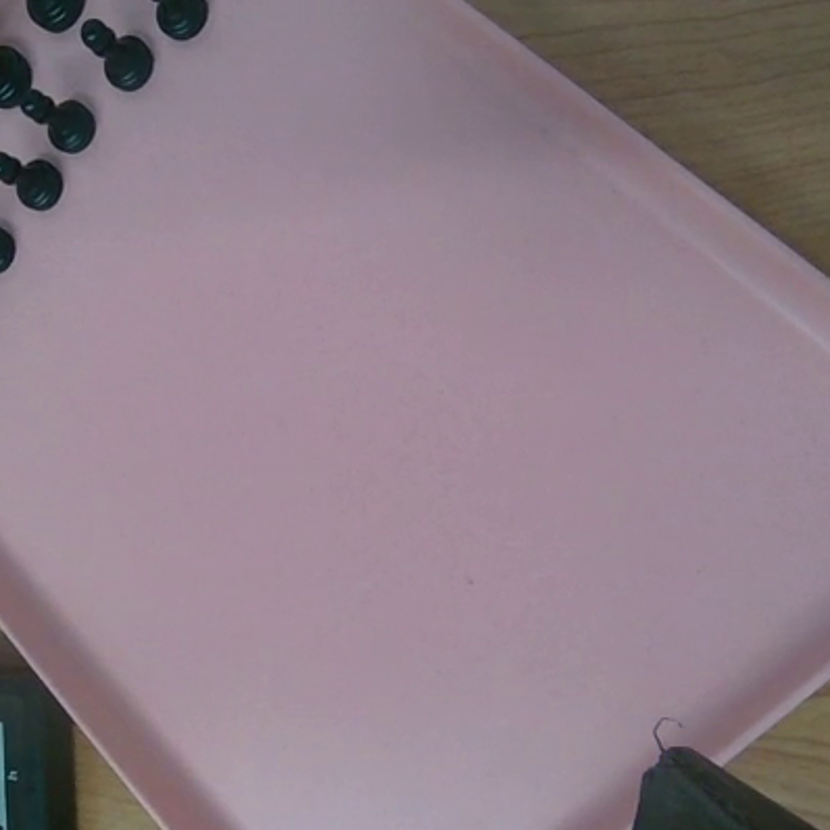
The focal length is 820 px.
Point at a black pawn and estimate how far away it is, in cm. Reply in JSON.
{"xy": [130, 63], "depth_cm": 24.3}
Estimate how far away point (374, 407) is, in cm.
22.6
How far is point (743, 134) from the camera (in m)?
0.194
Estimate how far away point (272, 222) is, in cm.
23.6
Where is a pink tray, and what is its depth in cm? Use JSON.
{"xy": [393, 449], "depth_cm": 22.4}
